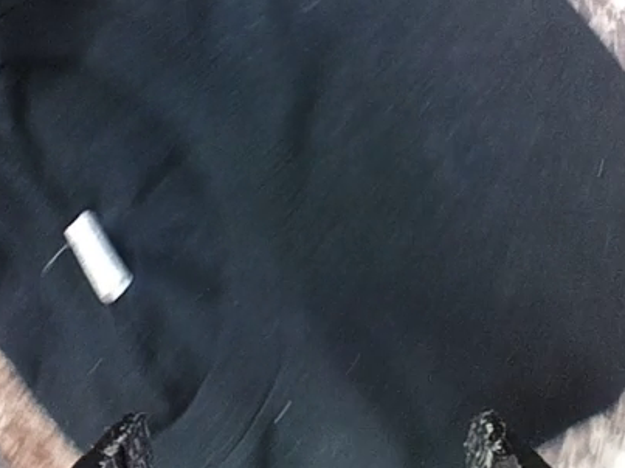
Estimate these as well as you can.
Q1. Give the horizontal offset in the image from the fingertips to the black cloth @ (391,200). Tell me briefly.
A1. Looks like 2.7 cm right.

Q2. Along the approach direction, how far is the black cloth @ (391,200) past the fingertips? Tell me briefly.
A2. 9.1 cm along the approach axis.

